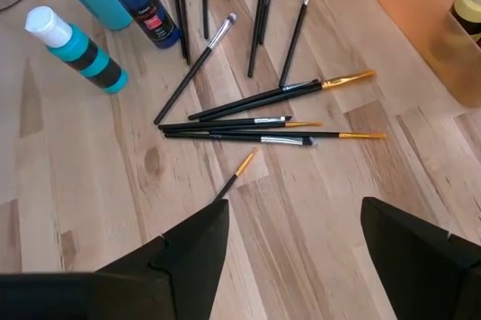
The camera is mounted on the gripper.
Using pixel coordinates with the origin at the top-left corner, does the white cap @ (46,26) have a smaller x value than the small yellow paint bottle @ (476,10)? Yes
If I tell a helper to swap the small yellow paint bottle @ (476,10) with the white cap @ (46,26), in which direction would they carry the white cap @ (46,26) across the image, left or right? Right
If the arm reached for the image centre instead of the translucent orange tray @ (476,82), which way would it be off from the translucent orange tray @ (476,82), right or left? Left
